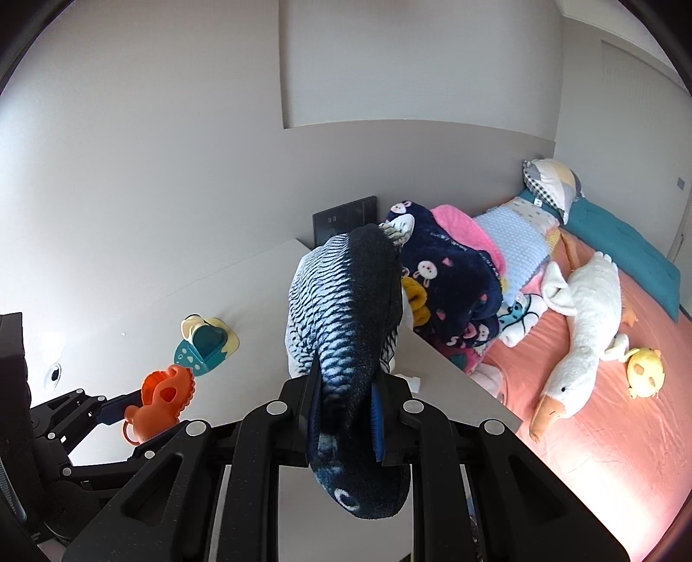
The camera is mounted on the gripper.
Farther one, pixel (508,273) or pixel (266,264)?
pixel (508,273)
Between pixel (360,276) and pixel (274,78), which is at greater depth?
pixel (274,78)
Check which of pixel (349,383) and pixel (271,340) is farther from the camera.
pixel (271,340)
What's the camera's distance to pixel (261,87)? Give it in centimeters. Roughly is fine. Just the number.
31
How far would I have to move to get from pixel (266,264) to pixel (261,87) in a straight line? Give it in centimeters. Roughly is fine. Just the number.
30
